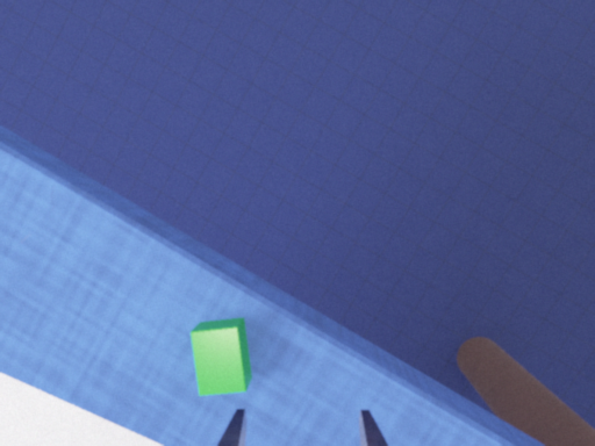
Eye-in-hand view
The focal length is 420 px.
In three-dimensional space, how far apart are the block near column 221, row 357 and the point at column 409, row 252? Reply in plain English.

Around 29.4 inches, point to point.

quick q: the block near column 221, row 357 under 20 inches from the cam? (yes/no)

Yes

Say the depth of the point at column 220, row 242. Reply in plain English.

35.0 inches.

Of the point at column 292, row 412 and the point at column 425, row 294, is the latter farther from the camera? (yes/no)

Yes

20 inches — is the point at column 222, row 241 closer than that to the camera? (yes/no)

No

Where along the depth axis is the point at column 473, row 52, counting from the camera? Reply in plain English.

32.7 inches, roughly.

